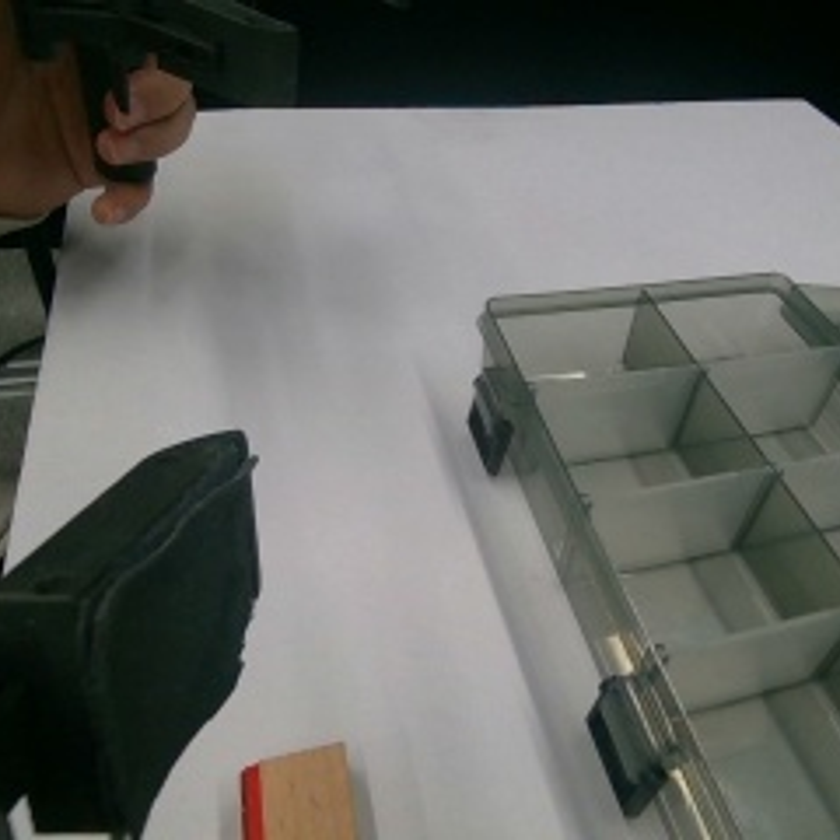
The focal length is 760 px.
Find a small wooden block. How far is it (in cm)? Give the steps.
Position in the image: (292, 785)
Edge pixels: (243, 791), (351, 791)
Span in pixels = 351 − 243 = 108 px
Real span ≈ 2.5 cm
Depth = focal length × real span ÷ span in pixels = 760 × 2.5 ÷ 108 = 17.6 cm
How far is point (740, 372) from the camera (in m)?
0.270
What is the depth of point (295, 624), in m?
0.223
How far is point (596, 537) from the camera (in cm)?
20.5
